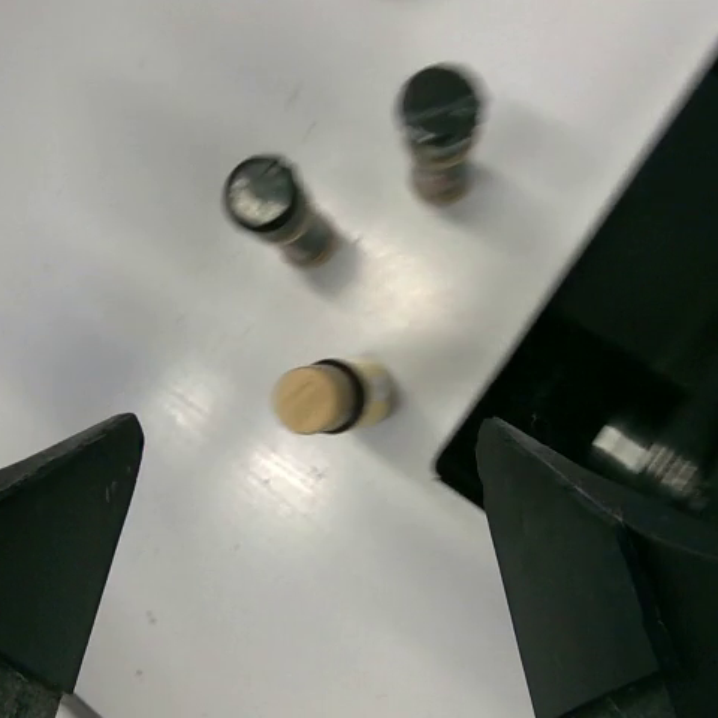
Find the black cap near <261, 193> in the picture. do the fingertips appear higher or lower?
Lower
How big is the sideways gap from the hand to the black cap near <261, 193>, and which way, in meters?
Left by 0.03 meters
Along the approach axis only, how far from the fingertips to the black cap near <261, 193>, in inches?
7 inches
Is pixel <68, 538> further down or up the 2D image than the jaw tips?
Down
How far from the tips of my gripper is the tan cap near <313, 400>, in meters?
0.08 meters
